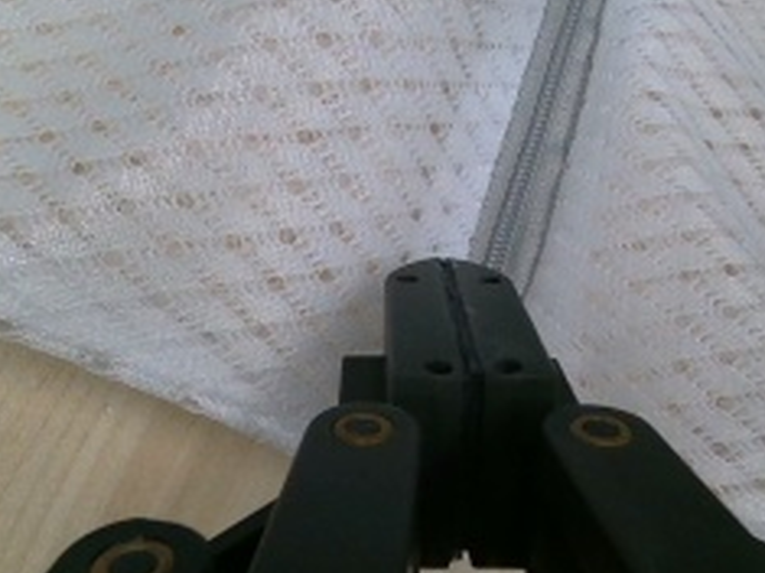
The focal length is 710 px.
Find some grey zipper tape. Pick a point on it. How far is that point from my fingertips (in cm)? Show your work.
Where the fingertips would meet: at (457, 335), depth: about 11.2 cm
Grey zipper tape: at (551, 112), depth: about 12.0 cm
Forward = object depth - fingertip depth = 12.0 - 11.2 = 0.8 cm
Right of the fingertips: about 1.7 cm
Down from the fingertips: about -3.8 cm
Total distance = sqrt(forward^2 + right^2 + down^2) = sqrt(0.8^2 + 1.7^2 + (-3.8)^2) = 4.2 cm
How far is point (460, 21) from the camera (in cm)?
11.5
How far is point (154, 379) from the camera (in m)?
0.100
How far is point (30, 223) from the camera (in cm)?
9.9
